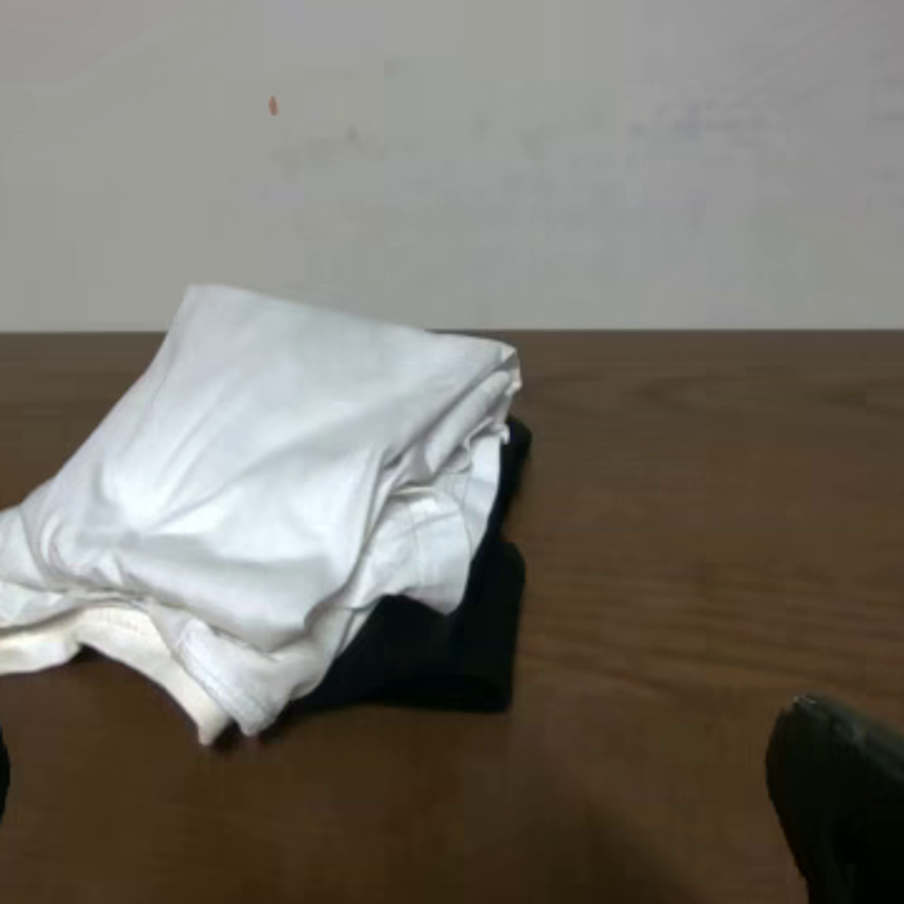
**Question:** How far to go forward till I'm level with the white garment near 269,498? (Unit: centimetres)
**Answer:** 19.4 cm

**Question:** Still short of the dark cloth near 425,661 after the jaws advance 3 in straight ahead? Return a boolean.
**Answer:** True

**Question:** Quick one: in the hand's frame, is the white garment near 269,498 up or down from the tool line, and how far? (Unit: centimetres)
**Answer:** Down by 7.6 cm

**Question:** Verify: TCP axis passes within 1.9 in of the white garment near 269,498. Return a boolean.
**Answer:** False

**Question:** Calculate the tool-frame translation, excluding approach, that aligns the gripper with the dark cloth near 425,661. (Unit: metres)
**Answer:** Right by 0.012 m, down by 0.126 m

